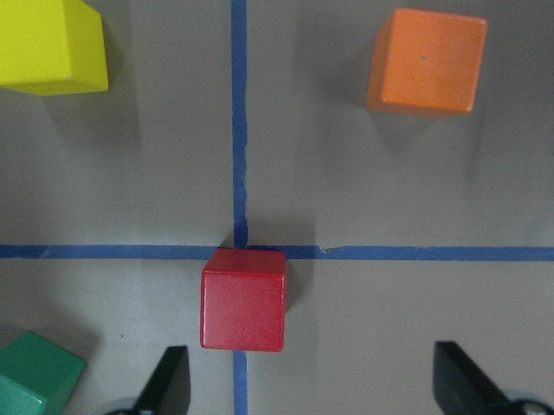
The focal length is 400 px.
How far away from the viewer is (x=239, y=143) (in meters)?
0.27

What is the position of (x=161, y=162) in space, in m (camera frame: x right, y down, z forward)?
(-0.082, -0.028, 0.271)

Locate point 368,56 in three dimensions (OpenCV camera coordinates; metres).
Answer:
(0.055, -0.095, 0.257)

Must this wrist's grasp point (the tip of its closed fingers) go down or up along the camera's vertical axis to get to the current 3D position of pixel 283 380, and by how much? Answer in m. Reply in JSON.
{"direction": "down", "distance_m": 0.068}

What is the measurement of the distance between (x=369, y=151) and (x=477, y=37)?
0.09 meters

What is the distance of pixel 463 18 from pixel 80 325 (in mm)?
313

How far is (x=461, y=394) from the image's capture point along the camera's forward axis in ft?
0.40

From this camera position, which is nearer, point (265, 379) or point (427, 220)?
point (427, 220)

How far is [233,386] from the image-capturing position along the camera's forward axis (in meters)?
0.29

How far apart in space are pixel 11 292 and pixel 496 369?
35.3 centimetres

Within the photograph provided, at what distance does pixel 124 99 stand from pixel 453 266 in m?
0.25

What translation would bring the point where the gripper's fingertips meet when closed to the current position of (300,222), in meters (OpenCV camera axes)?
(0.002, -0.048, 0.114)

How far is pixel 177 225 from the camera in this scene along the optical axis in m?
0.28

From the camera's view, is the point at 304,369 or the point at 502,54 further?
the point at 304,369

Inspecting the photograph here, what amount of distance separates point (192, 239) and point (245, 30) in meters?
0.14

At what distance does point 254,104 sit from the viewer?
26.3 cm

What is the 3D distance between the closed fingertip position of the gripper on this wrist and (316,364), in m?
0.14

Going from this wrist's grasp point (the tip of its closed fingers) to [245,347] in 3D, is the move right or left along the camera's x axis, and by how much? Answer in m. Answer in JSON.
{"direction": "left", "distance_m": 0.032}

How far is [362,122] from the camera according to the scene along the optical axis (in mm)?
263

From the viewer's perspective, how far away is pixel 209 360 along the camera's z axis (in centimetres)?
29.0

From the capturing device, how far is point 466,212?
0.884ft

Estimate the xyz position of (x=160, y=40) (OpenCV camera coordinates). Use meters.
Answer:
(-0.079, -0.106, 0.258)

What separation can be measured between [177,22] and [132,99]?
0.190 feet

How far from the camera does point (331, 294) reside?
28.1cm
